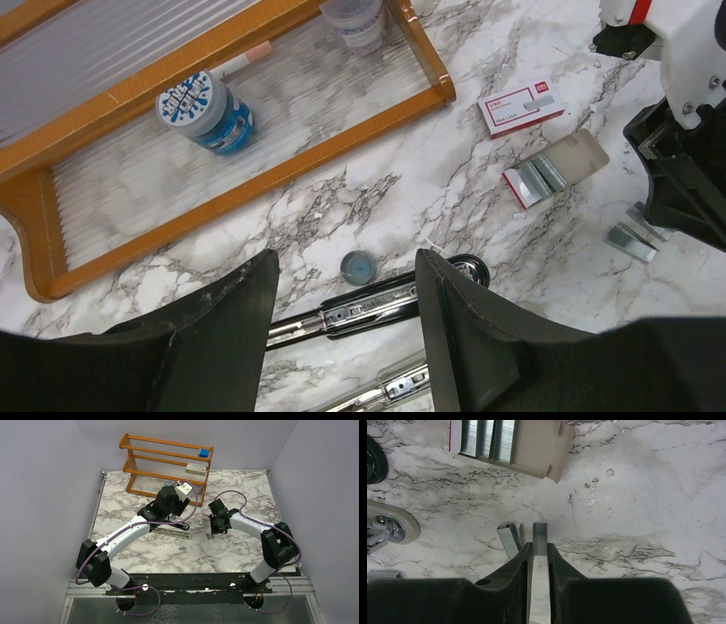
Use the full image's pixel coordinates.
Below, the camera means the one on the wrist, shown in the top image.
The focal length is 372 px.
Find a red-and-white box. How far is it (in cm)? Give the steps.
Position in the image: (520, 107)
Edge pixels: (485, 120), (558, 93)
Size in the image = √((558 - 485)² + (120 - 93)²) = 78 px
Real size ≈ 7.0 cm
Depth = focal length × real size / size in the image = 372 × 7.0 / 78 = 33.4 cm
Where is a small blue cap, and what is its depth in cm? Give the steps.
Position in the image: (357, 267)
Edge pixels: (340, 267), (376, 267)
Size in the image = 376 - 340 = 36 px
Real size ≈ 3.4 cm
Depth = focal length × real size / size in the image = 372 × 3.4 / 36 = 35.1 cm
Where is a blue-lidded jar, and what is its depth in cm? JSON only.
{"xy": [205, 111], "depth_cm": 33.0}
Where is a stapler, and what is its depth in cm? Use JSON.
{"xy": [377, 303], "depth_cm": 32.1}
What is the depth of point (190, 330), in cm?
7.1
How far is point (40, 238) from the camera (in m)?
0.42
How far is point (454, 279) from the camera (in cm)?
10.8
